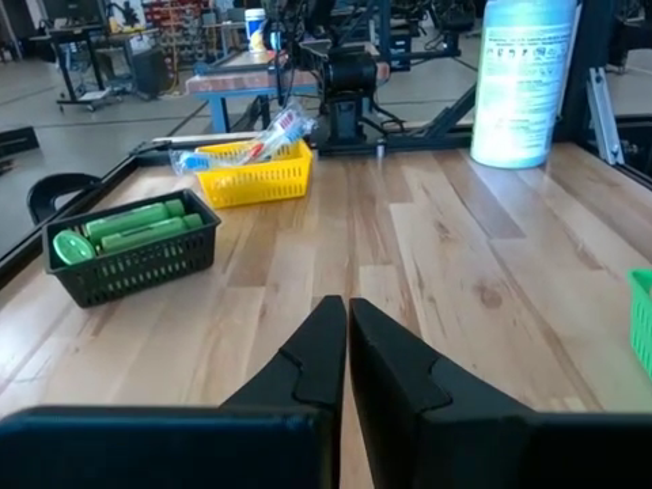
Comparing the spot at (569,74) and the spot at (48,151), the more distant object is the spot at (48,151).
Comparing the spot at (317,201) and the spot at (37,159), the more distant object is the spot at (37,159).
Comparing the spot at (151,46) and the spot at (489,55), the more distant object is the spot at (151,46).
The spot at (27,169) has a depth from the camera of 3.46 meters.
